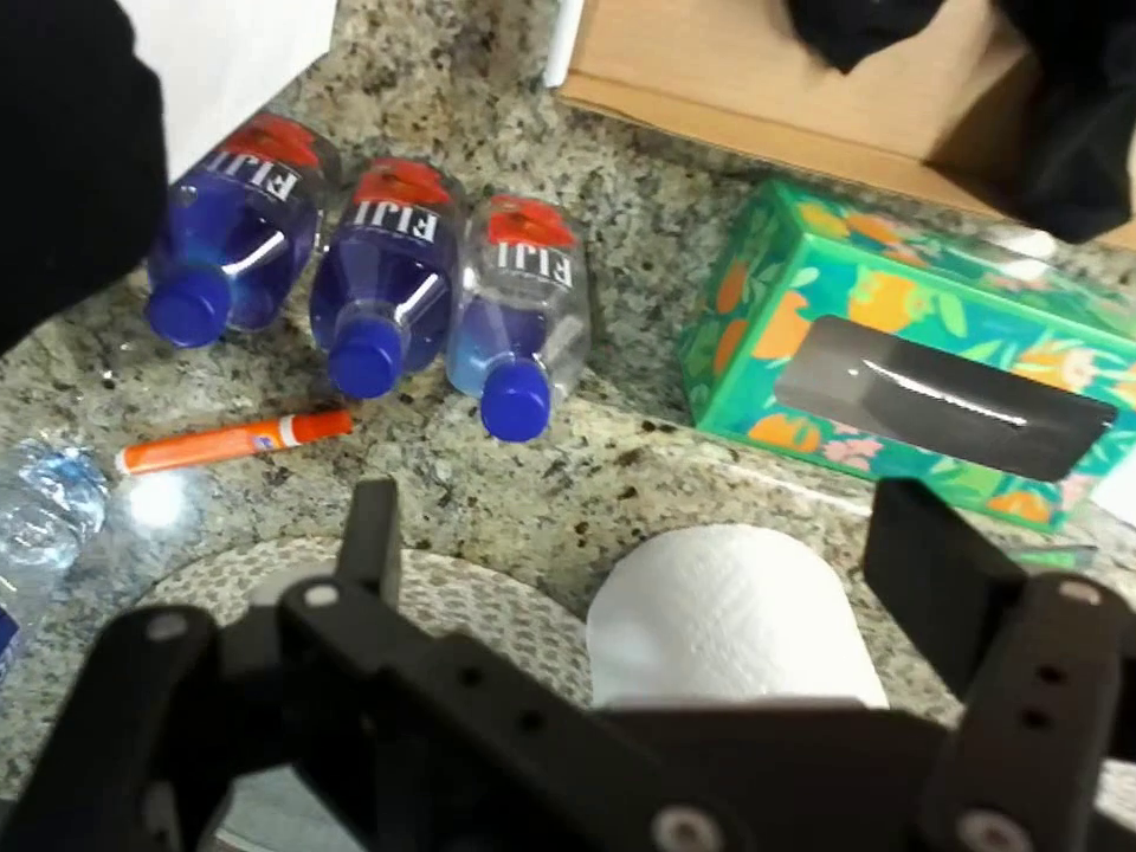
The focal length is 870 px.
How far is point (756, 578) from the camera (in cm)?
44.9
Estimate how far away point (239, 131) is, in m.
0.434
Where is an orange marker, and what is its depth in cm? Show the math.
Location: (236, 441)
Edges: (117, 464), (351, 419)
Span in the image = √((351 − 117)² + (464 − 419)²) = 238 px
Physical span ≈ 13.0 cm
Distance from the camera = focal length × physical span ÷ span in the image = 870 × 13.0 ÷ 238 = 47.5 cm
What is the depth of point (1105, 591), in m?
0.116
